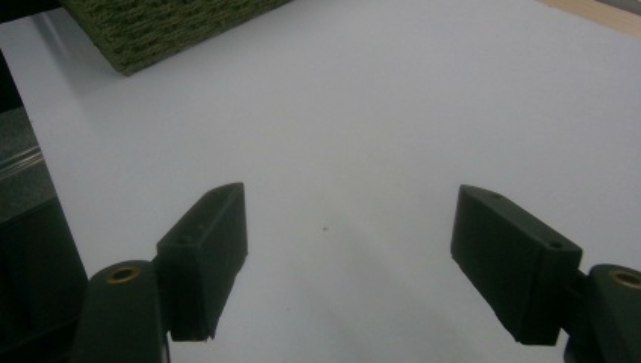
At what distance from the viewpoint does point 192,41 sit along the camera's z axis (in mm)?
341

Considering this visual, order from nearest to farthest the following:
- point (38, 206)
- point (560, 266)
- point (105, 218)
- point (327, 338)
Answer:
point (560, 266) < point (327, 338) < point (105, 218) < point (38, 206)

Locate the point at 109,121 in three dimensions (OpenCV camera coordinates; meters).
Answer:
(-0.184, -0.052, 0.285)

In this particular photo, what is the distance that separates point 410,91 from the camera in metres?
0.289

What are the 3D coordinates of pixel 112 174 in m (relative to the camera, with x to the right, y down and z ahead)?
(-0.159, -0.005, 0.250)

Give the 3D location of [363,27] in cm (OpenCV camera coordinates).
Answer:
(4.7, -16.5, 35.2)

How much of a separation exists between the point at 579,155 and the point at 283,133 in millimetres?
222

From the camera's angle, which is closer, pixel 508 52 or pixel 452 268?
pixel 452 268

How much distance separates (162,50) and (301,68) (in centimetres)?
14.2

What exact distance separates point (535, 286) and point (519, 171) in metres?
0.191

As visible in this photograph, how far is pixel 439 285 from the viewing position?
0.617 feet

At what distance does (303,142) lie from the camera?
0.851ft

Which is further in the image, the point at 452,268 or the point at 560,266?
the point at 452,268

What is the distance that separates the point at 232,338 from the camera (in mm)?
178

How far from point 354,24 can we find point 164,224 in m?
0.280

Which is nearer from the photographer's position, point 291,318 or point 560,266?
point 560,266

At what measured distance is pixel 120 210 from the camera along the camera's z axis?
0.759ft

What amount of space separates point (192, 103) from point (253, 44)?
0.099 m

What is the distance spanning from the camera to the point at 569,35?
326mm

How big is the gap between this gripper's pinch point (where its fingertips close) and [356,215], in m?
0.109

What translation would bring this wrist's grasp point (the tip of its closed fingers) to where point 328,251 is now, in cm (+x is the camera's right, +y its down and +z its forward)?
(-0.3, 3.7, 9.2)

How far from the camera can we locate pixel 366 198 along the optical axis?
22.6cm

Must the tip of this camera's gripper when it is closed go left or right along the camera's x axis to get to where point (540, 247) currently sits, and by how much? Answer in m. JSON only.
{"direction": "right", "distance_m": 0.037}

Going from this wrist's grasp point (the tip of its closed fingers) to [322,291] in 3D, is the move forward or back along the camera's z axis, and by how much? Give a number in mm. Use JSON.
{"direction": "forward", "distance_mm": 78}

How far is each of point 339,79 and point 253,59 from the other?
0.092 m

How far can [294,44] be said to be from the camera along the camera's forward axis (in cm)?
34.0

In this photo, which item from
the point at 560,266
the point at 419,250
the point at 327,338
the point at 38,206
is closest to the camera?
the point at 560,266
